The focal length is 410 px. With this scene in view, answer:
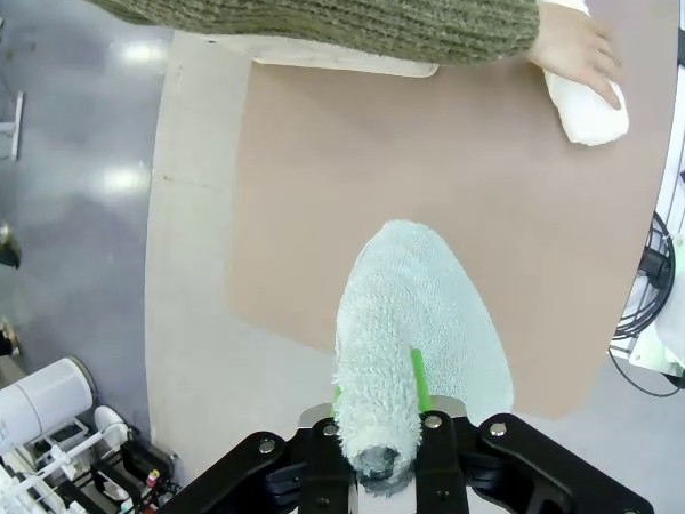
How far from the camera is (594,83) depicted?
1.089 feet

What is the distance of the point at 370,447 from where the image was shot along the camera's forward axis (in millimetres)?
97

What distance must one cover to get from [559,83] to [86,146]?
2.339m

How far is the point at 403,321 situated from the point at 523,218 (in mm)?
395

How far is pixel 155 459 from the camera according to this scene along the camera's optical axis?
7.208 ft

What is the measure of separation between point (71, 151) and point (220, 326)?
142.2 cm

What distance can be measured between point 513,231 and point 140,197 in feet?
6.023

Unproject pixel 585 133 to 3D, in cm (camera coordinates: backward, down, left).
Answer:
(-38.3, -13.5, -26.4)

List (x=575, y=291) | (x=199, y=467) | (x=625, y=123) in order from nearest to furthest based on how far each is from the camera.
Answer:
(x=625, y=123)
(x=575, y=291)
(x=199, y=467)

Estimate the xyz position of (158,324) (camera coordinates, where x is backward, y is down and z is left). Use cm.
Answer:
(-197.0, 34.9, 94.9)

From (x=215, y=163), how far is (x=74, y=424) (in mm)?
2387

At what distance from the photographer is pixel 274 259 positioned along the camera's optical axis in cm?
62.6

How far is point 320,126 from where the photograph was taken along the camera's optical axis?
0.556 metres

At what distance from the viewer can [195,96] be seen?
1614 mm

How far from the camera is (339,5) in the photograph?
24.8cm

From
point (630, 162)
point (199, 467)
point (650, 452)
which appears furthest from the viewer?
point (199, 467)

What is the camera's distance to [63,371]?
7.423ft

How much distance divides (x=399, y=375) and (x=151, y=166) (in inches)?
77.48

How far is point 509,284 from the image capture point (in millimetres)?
514

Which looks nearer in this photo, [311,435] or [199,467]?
[311,435]

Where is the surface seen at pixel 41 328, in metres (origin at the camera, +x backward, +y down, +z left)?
(-2.558, 0.543, 2.311)

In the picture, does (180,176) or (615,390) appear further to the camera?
(180,176)

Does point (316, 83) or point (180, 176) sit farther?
point (180, 176)
